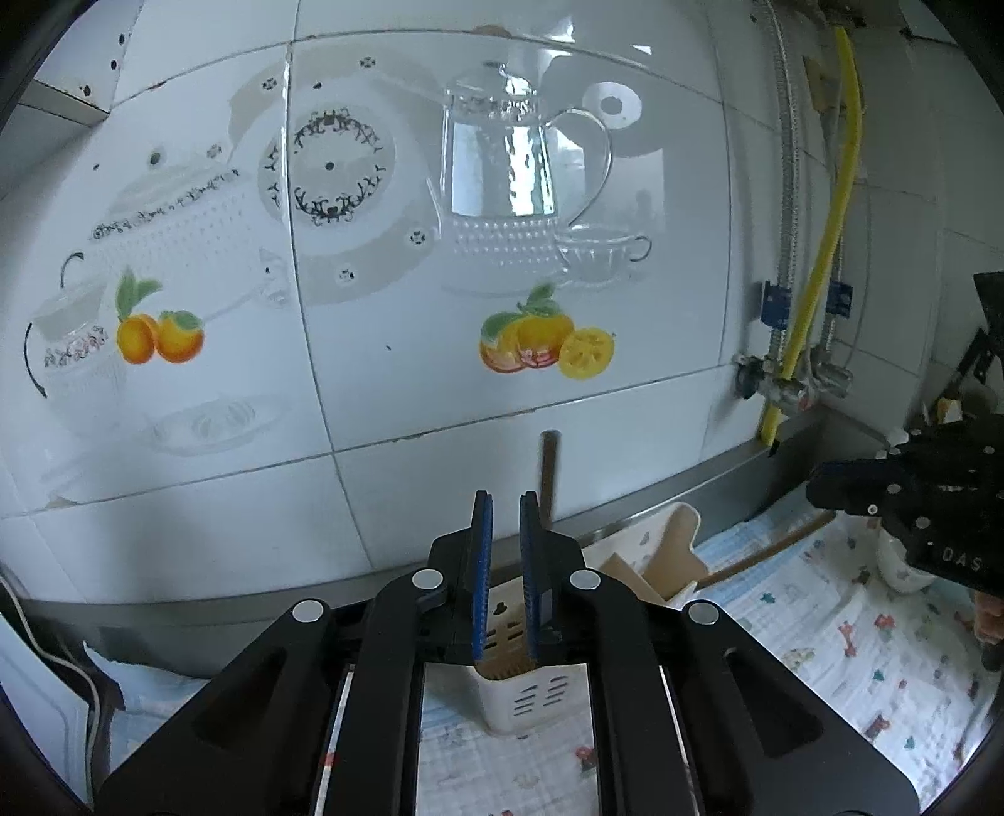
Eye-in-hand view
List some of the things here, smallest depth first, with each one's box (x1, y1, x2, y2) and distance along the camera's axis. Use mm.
white plastic basket: [467, 578, 589, 734]; 177 mm
braided metal hose: [759, 0, 799, 363]; 268 mm

